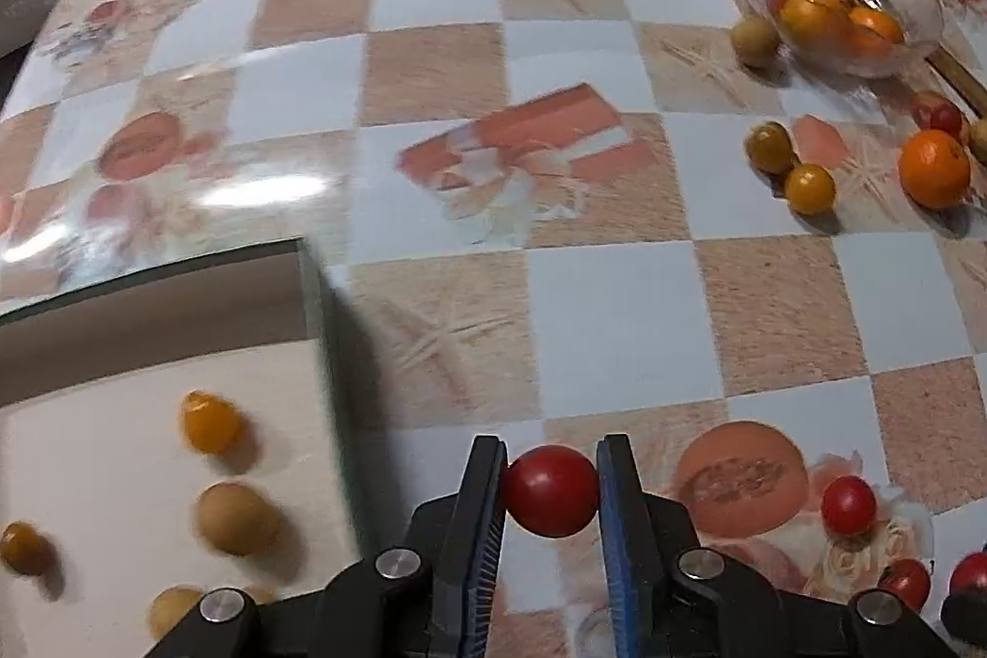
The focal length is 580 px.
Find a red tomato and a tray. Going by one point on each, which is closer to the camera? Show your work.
Red tomato: at (549, 486), depth ≈ 10.6 cm
Tray: at (172, 333), depth ≈ 18.7 cm
Compare the depths: 10.6 < 18.7
Closer: red tomato
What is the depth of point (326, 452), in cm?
17.9
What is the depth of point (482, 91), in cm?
24.1
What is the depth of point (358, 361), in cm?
19.3
